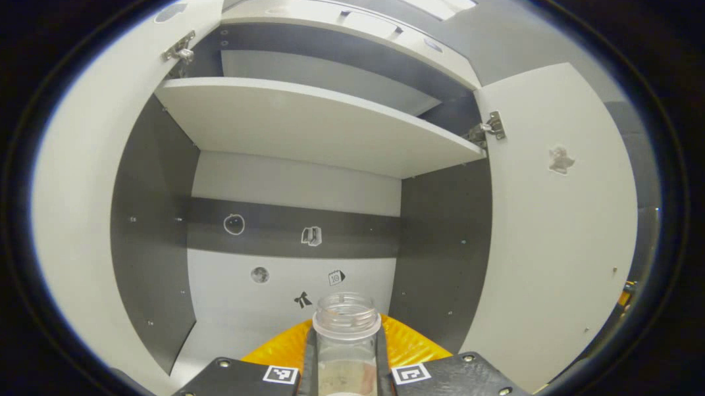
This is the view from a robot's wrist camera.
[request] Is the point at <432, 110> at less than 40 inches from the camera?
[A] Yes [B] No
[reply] A
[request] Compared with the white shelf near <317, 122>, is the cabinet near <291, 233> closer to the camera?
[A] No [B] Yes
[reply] A
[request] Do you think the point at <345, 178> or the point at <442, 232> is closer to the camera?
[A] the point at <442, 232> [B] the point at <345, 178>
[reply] A
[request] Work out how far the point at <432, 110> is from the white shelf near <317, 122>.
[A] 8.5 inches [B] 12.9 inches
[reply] B
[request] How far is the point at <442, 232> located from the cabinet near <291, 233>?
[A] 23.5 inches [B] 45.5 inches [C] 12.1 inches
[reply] C
